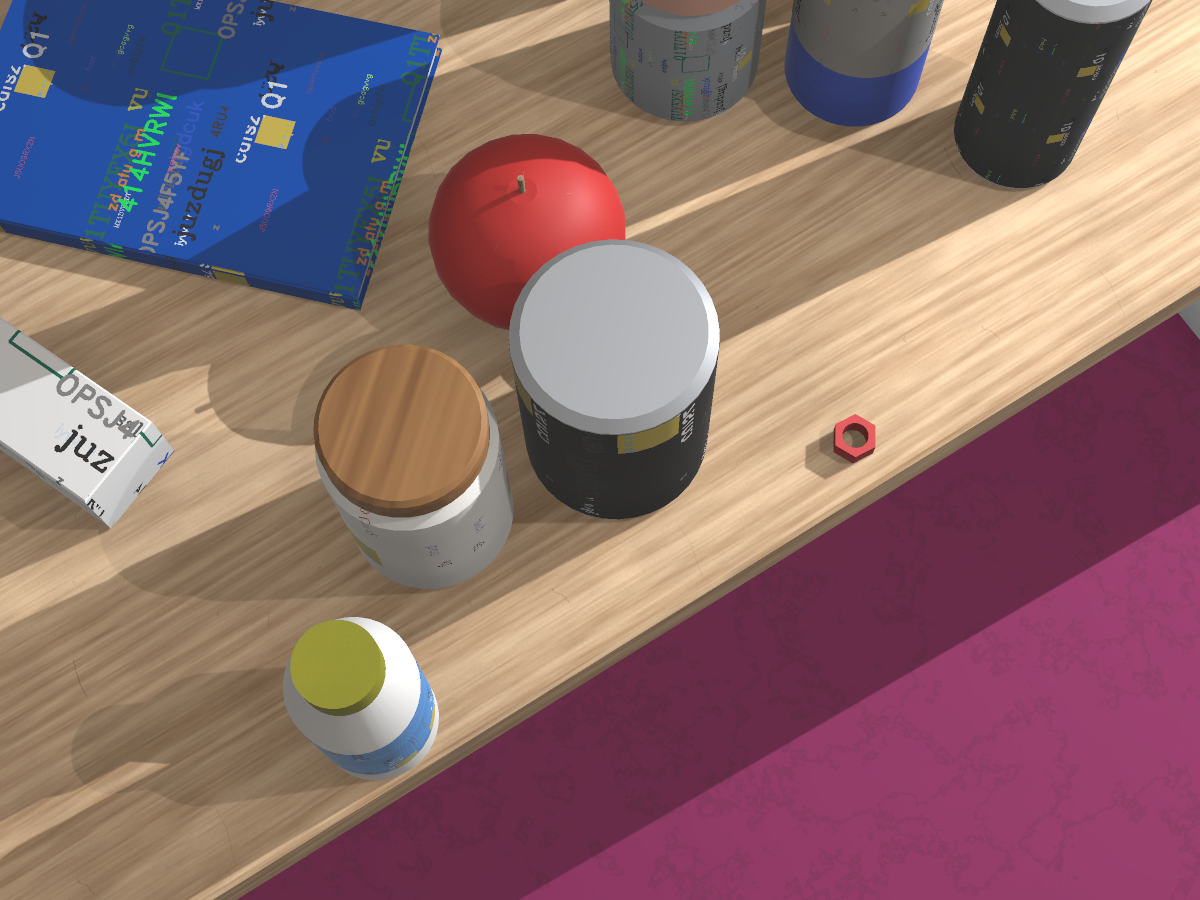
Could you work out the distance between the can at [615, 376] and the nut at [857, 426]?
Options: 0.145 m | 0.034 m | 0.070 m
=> 0.145 m
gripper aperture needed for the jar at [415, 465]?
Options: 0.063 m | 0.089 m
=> 0.063 m
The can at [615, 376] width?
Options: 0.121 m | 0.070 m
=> 0.070 m
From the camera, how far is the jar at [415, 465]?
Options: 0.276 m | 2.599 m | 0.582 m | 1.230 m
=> 0.582 m
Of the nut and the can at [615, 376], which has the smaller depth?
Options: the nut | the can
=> the can
